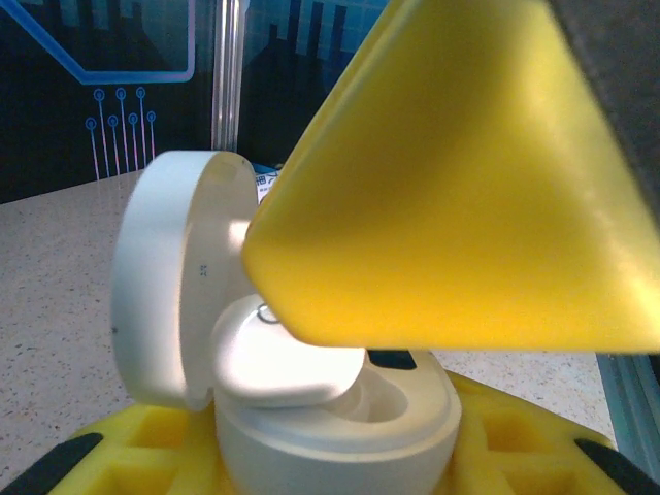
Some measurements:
How far is the surface at (411, 409) from me, looking through this camera? -> 5.8 cm.
If I'm looking through this camera, how far away is the charging case @ (340, 438)? -> 4.9 cm.
How far does the surface at (284, 109) lie from the point of view of this shot? -> 76.6 cm.
Is distance camera to the surface at (111, 245) smaller than 30 cm? True or false? -> False.
